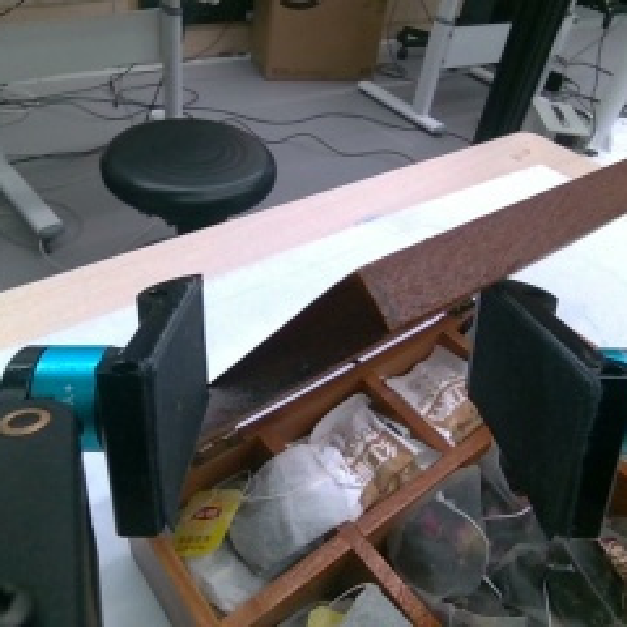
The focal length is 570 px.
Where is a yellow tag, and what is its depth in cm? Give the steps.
Pixel: (215, 502)
Opposite edges: (189, 555), (220, 489)
Span in the image = √((220 − 189)² + (555 − 489)²) = 73 px
Actual span ≈ 2.8 cm
Depth = focal length × actual span / span in the image = 570 × 2.8 / 73 = 21.9 cm
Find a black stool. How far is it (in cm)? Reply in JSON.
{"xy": [186, 168], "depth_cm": 98.9}
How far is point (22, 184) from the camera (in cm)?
160.3
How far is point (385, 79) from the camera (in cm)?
276.5
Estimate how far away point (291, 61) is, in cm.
258.1
